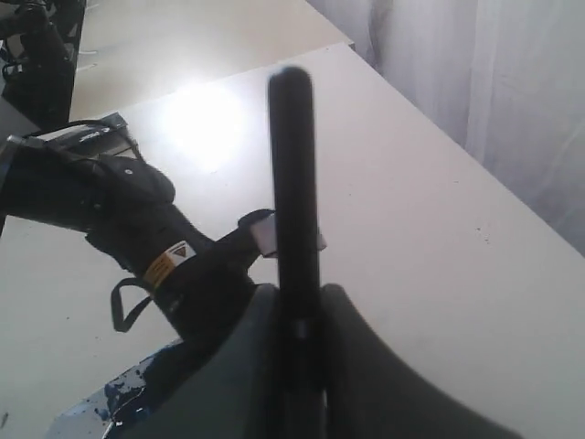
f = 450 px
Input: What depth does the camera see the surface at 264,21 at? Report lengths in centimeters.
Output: 134.9 cm
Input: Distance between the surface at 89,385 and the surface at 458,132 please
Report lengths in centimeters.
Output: 82.0 cm
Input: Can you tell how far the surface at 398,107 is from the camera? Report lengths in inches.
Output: 33.8 in
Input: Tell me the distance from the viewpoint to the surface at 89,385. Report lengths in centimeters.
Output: 52.3 cm
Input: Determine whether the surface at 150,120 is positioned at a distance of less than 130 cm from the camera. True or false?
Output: True
